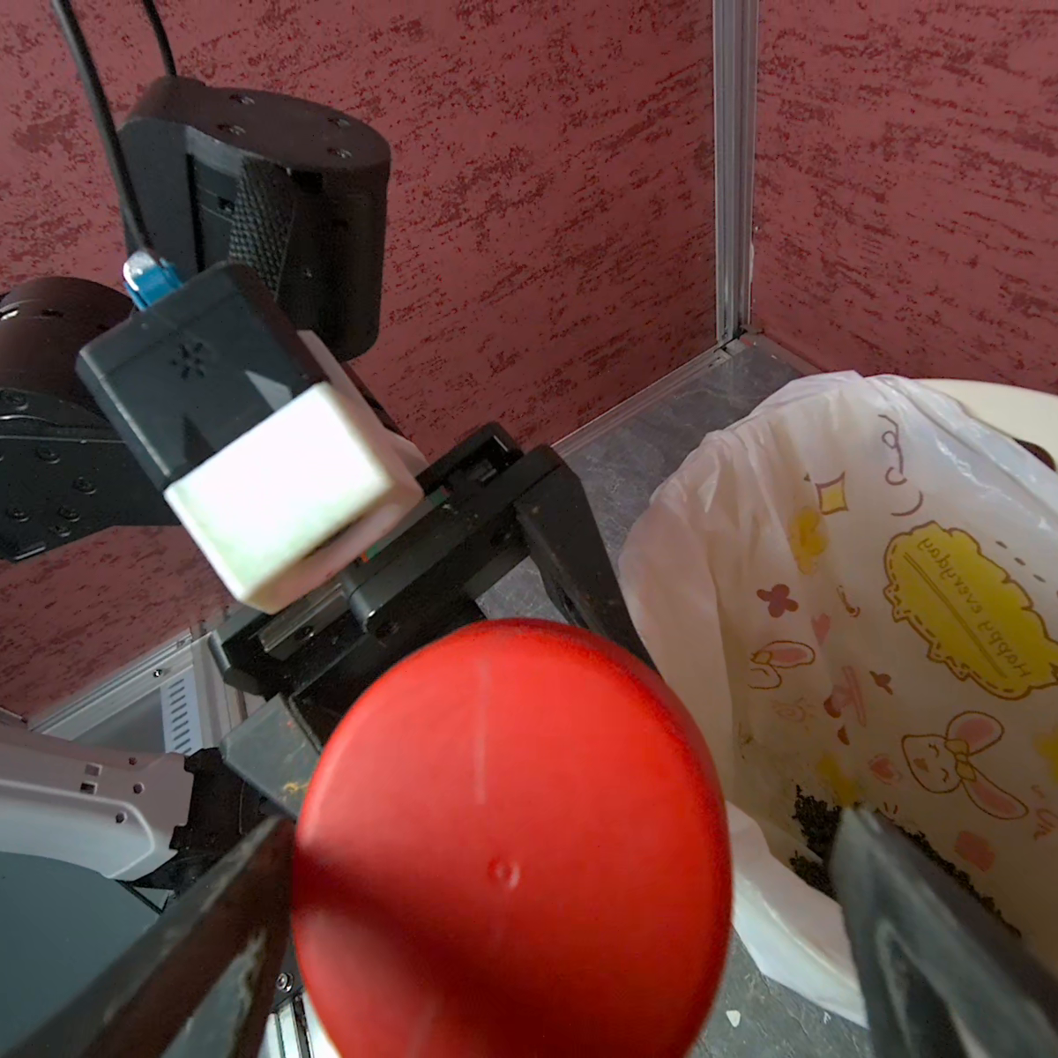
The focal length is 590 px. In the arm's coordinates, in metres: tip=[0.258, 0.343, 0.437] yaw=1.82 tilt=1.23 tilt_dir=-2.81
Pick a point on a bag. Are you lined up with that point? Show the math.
Bag: at (713, 550)
Spot straight below the gripper: (565, 856)
Gap right in the picture ≈ 0.046 m
Gap up in the picture ≈ 0.174 m
Picture right, in the arm's axes = (cos(yaw), sin(yaw)) = (cos(1.82), sin(1.82)) = (-0.247, 0.969)
Picture up, in the arm's axes = (-sin(yaw), cos(yaw)) = (-0.969, -0.247)
Move = gap right · picture right + gap up · picture up = 0.046 · (-0.247, 0.969) + 0.174 · (-0.969, -0.247) = (-0.180, 0.002) m
Goal = tip + move = (0.258, 0.343) + (-0.180, 0.002) = (0.078, 0.345) m
Length of the move = √((-0.180)² + 0.002²) = 0.180 m
Lined up (within 0.02 m)? 0.180 ≥ 0.02, so no
